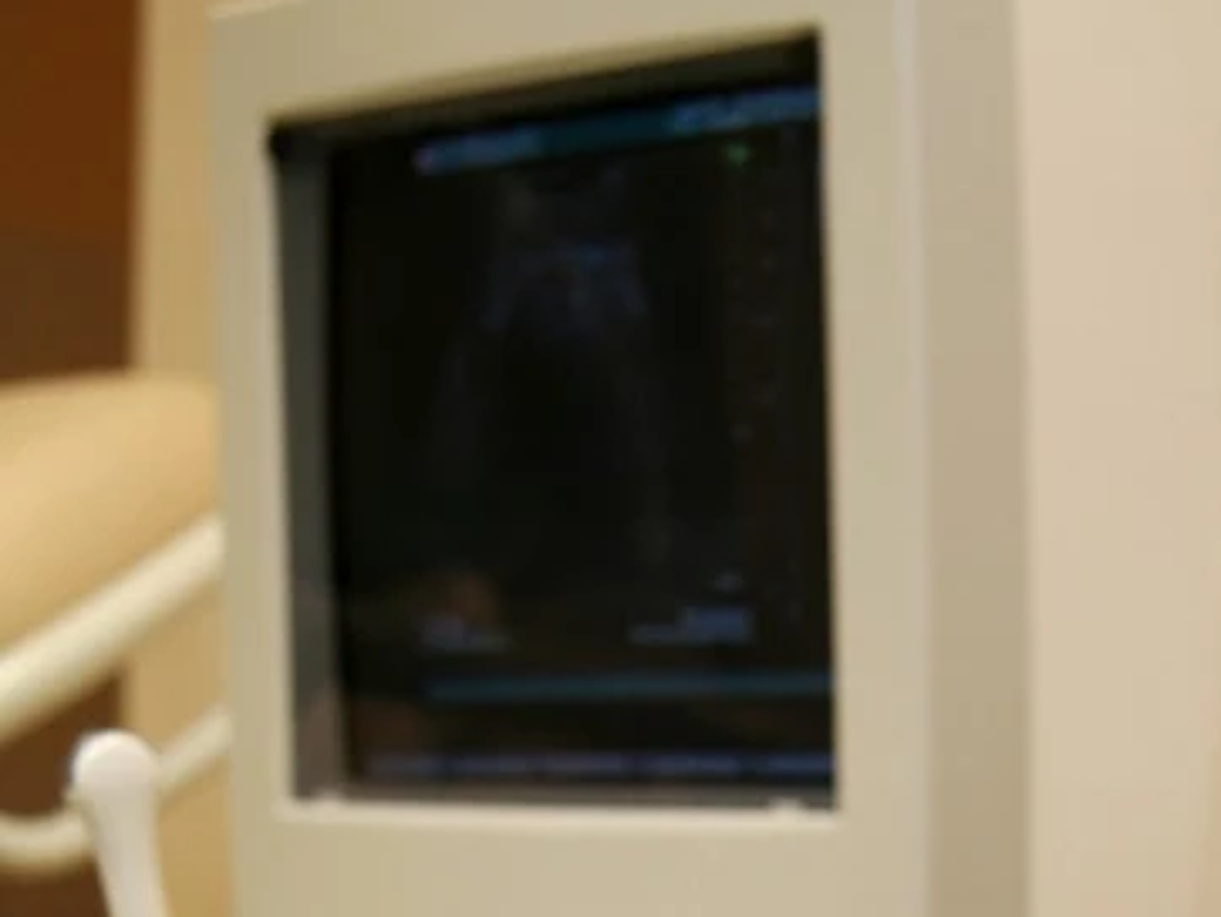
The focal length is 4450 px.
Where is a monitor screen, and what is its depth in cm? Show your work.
Pixel: (564, 439)
Edge pixels: (551, 797), (585, 82)
Apparent size = √((585 - 551)² + (797 - 82)²) = 716 px
Actual size ≈ 22.3 cm
Depth = focal length · actual size / apparent size = 4450 · 22.3 / 716 = 138.6 cm
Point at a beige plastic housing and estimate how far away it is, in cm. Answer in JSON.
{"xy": [1077, 446], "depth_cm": 127.8}
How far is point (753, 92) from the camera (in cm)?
130.5
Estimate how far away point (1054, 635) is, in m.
1.28
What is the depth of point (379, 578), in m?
1.45
